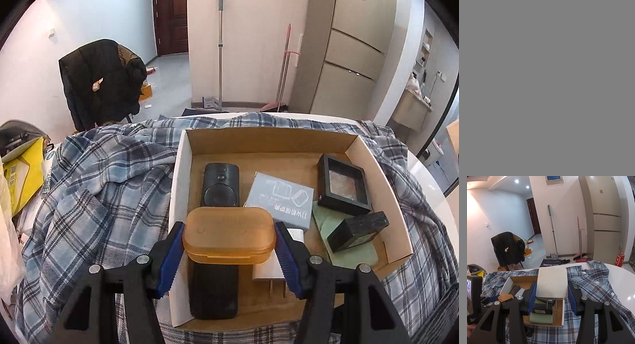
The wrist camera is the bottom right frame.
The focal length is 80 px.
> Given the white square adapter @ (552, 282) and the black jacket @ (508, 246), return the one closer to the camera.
the white square adapter
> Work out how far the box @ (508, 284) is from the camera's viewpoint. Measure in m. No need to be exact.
roughly 0.31 m
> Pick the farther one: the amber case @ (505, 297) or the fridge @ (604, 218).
the fridge
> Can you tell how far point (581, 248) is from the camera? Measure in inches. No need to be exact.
roughly 64 in
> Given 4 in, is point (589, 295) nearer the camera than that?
no
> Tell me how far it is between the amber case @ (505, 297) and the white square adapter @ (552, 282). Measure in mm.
roughly 227 mm
